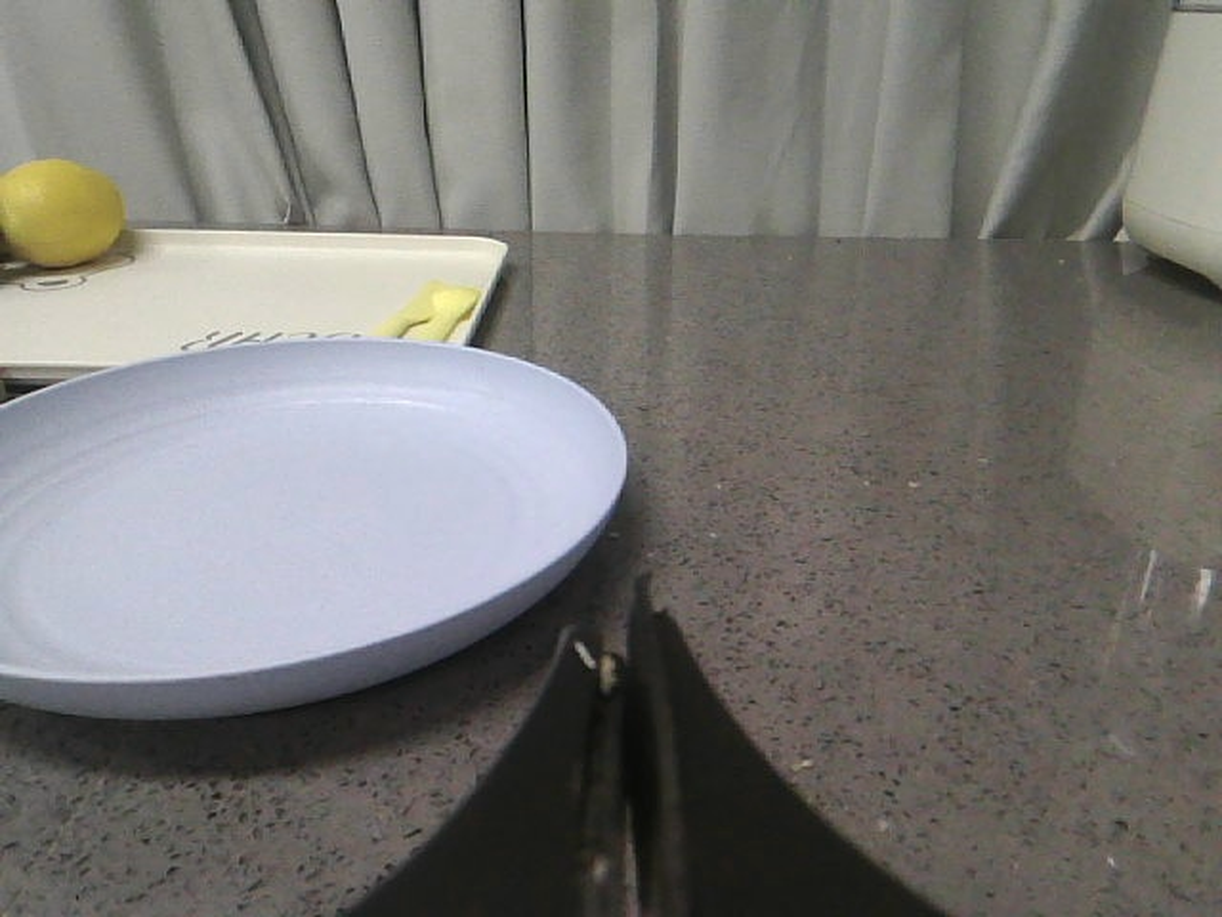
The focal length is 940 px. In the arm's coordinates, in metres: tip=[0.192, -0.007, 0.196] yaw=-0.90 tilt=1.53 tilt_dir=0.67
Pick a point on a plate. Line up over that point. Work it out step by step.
Plate: at (260, 526)
Where the gripper would land: below the picture
Gap right in the picture ≈ -0.121 m
Gap up in the picture ≈ 0.183 m
Picture right, in the arm's axes = (cos(yaw), sin(yaw)) = (cos(-0.90), sin(-0.90)) = (0.622, -0.783)
Picture up, in the arm's axes = (-sin(yaw), cos(yaw)) = (0.783, 0.622)
Move = gap right * picture right + gap up * picture up = -0.121 * (0.622, -0.783) + 0.183 * (0.783, 0.622) = (0.068, 0.209) m
New position = tip + move = (0.192, -0.007) + (0.068, 0.209) = (0.260, 0.202) m
Distance to move = sqrt(0.068^2 + 0.209^2) = 0.220 m
Already lined up (within 0.02 m)? 0.220 >= 0.02, so no
